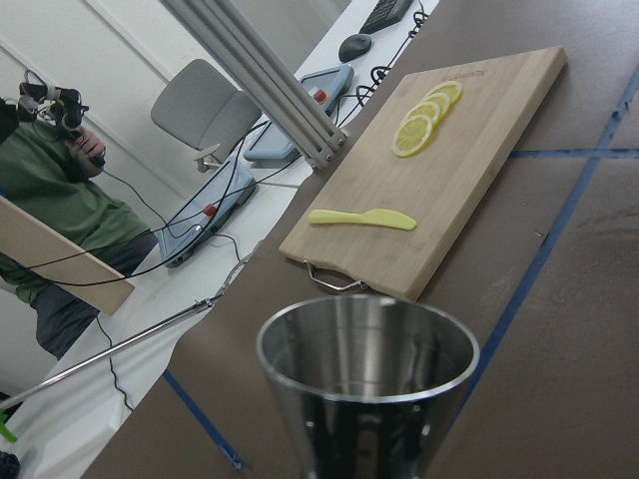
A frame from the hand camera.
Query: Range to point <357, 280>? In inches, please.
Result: 18.8
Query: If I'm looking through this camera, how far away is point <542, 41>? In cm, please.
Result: 55.5
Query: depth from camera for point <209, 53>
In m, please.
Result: 0.593
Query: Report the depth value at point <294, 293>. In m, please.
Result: 0.555
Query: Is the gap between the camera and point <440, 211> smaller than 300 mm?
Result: No.
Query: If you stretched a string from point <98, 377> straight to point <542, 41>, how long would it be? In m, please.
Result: 1.002
